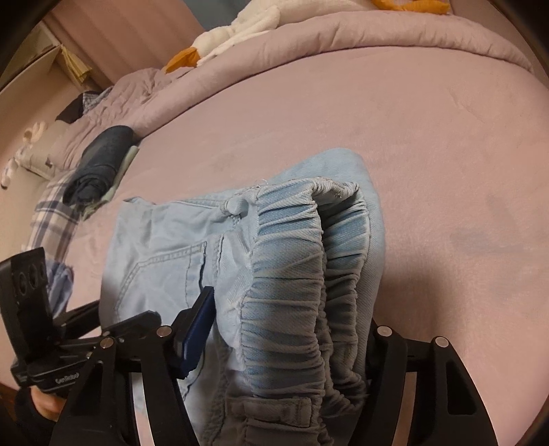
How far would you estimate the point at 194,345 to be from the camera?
0.247 ft

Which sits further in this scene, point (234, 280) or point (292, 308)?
point (234, 280)

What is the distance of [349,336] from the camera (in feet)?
0.24

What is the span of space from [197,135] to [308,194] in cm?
30.4

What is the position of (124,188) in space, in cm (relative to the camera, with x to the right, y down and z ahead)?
(-32.2, -9.8, 36.3)

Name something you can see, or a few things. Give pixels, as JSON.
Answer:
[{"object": "plaid cloth", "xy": [51, 219]}]

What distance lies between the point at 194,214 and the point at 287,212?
8.6 centimetres

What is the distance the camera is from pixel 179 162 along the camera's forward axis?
28.0 cm

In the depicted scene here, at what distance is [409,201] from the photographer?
0.378ft

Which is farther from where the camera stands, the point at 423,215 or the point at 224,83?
the point at 224,83

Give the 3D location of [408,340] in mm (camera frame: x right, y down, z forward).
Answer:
(57, 45, 68)

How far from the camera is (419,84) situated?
0.16m

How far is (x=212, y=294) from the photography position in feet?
0.34

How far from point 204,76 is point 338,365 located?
52.6cm

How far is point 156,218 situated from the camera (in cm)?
16.3

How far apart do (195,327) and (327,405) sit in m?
0.06

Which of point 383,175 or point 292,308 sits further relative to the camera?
point 383,175

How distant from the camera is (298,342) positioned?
6.8 centimetres
